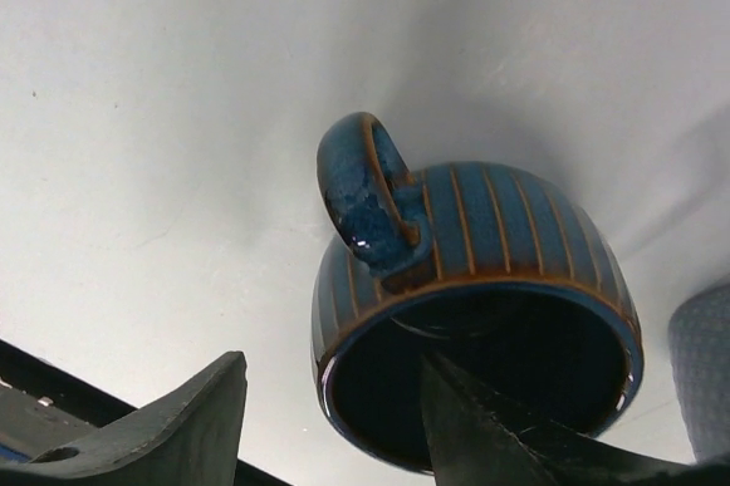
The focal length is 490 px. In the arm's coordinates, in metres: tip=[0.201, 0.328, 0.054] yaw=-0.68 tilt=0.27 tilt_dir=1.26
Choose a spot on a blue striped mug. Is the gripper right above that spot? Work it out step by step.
Blue striped mug: at (480, 251)
Spot straight below the gripper: (331, 360)
Offset right in the picture ≈ 0.034 m
Offset up in the picture ≈ 0.050 m
Picture right, in the arm's axes = (cos(yaw), sin(yaw)) = (cos(-0.68), sin(-0.68)) = (0.778, -0.629)
Picture up, in the arm's axes = (-sin(yaw), cos(yaw)) = (0.629, 0.778)
Move = offset right × picture right + offset up × picture up = 0.034 × (0.778, -0.629) + 0.050 × (0.629, 0.778) = (0.058, 0.018) m
New position = tip + move = (0.201, 0.328) + (0.058, 0.018) = (0.259, 0.346) m
Length of the move = √(0.058² + 0.018²) = 0.061 m
Lined up (within 0.02 m)? 0.061 ≥ 0.02, so no
